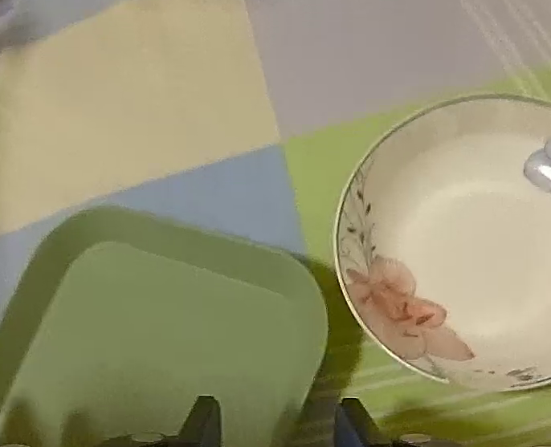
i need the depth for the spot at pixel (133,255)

It's roughly 0.242 m from the lens.

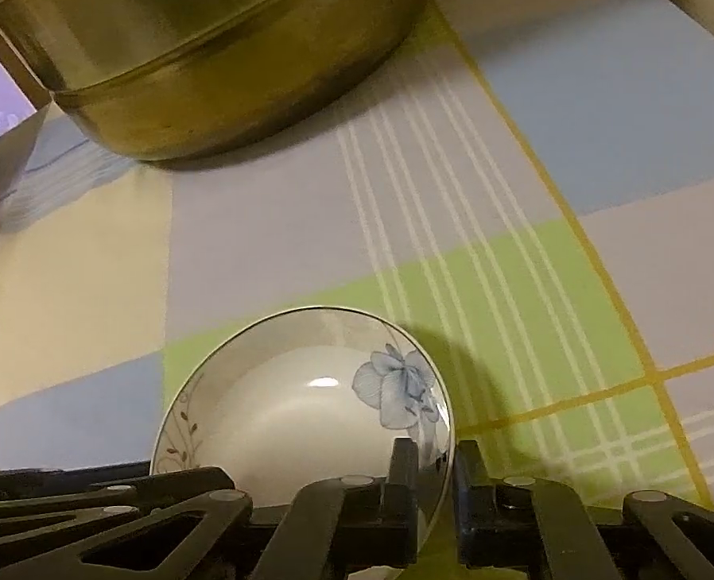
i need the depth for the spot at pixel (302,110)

It's roughly 0.295 m from the lens.

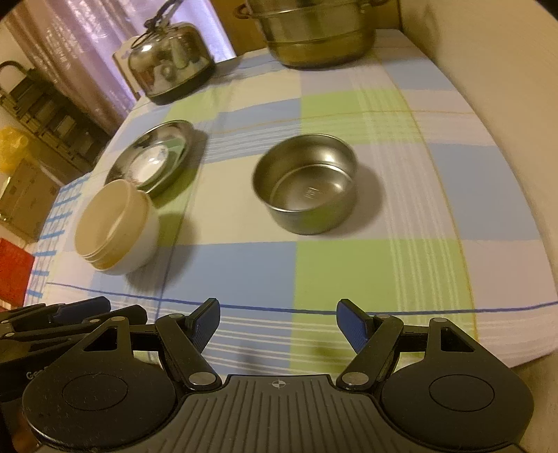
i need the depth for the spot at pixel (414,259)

It's roughly 0.231 m from the lens.

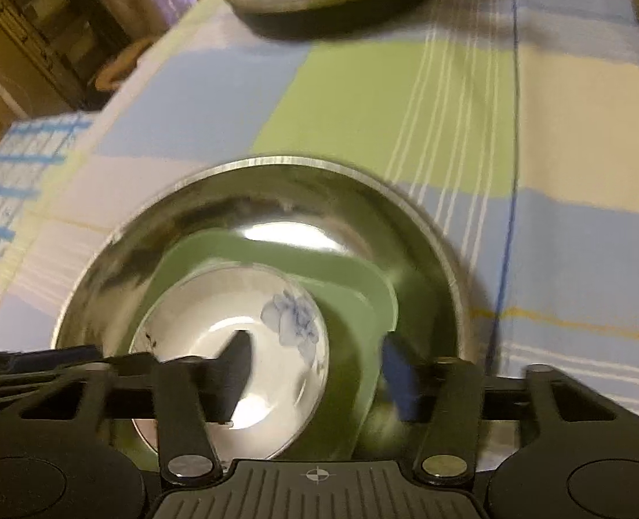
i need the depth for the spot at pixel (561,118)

It's roughly 0.234 m from the lens.

